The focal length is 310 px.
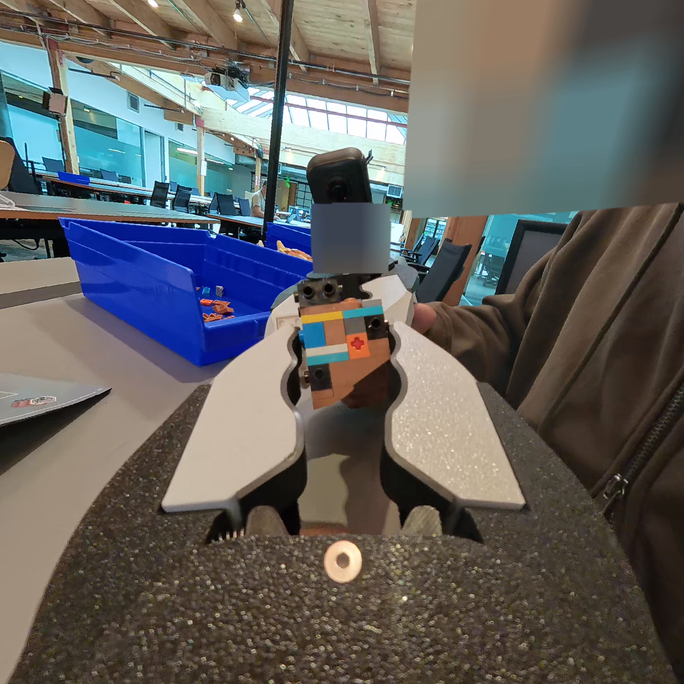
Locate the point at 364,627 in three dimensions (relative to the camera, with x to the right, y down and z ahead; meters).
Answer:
(0.003, 0.040, 0.042)

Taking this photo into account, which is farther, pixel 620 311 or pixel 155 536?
pixel 620 311

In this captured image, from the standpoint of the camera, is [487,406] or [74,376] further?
[74,376]

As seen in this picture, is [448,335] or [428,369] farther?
[448,335]

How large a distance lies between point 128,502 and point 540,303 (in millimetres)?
318

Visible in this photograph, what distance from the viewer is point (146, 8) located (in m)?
4.73

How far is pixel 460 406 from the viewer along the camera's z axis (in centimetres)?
8.3

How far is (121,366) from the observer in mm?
301

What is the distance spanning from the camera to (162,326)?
0.34m

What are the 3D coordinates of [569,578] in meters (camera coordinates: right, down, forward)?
(0.037, 0.039, 0.050)

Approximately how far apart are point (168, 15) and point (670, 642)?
24.200ft

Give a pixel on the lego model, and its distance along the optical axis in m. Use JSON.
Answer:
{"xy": [336, 340], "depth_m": 0.115}

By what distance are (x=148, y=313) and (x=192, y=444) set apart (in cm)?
33.0

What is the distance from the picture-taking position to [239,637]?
41mm

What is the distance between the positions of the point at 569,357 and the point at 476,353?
5.08 inches

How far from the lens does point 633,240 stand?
0.674 ft

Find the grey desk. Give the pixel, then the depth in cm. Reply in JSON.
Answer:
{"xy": [35, 340], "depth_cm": 31.7}

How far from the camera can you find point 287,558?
0.162ft

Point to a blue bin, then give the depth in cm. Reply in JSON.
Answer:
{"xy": [136, 267], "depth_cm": 32.7}

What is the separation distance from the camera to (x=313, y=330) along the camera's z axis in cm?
11.6
